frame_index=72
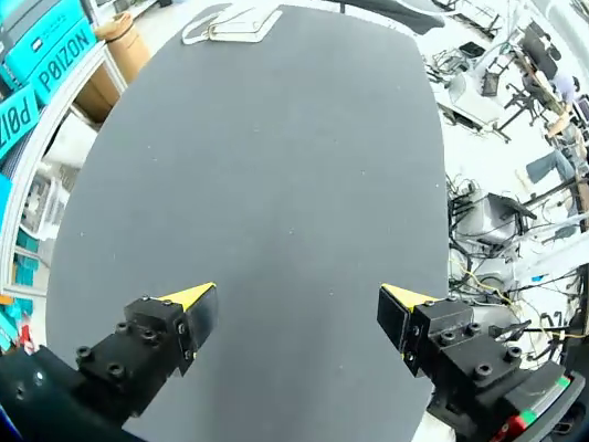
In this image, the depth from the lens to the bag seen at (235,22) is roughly 37 centimeters.
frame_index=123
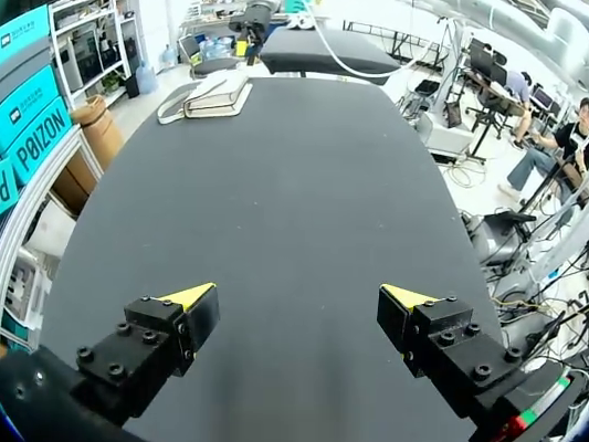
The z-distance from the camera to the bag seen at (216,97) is 45 centimeters.
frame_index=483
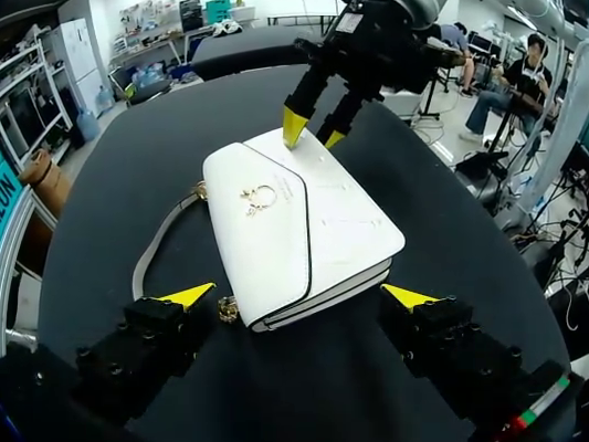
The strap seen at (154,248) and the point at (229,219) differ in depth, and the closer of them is the point at (229,219).
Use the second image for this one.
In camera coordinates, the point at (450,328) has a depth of 6 centimeters.
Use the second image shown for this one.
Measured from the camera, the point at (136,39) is 212 centimeters away.
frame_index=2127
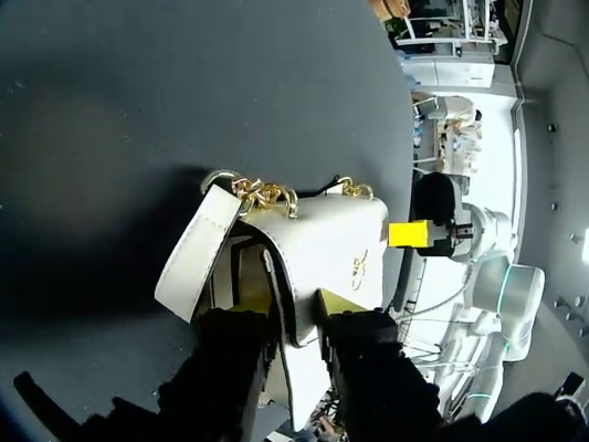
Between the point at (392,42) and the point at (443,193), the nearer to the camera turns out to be the point at (443,193).
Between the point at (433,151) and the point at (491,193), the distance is 159 centimeters.
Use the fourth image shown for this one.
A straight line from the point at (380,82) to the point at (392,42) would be 352 centimeters long.
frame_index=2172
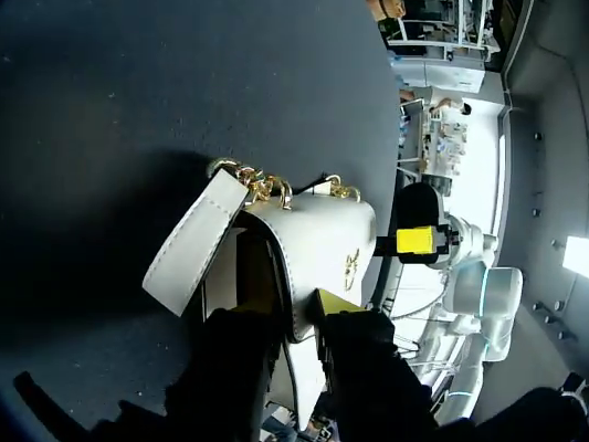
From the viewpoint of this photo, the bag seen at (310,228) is 11 centimeters away.
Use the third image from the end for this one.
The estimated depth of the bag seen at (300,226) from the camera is 18 centimeters.
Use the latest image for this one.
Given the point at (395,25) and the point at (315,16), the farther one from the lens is the point at (395,25).
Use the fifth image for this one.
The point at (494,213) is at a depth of 356 centimeters.
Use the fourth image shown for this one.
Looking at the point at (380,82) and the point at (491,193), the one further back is the point at (491,193).
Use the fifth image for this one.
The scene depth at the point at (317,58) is 18 centimeters.
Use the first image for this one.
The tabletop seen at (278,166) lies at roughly 33 centimeters from the camera.
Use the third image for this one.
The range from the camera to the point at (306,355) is 17 centimeters.
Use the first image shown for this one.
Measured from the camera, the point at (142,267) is 28 centimeters away.
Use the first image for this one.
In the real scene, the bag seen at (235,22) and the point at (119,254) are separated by 52 centimeters, point to point.
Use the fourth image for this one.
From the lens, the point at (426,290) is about 402 centimeters away.
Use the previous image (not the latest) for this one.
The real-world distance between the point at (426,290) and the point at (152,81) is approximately 499 centimeters.
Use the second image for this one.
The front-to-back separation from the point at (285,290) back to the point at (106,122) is 44 centimeters.
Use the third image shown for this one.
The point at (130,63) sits 283 centimeters from the camera.
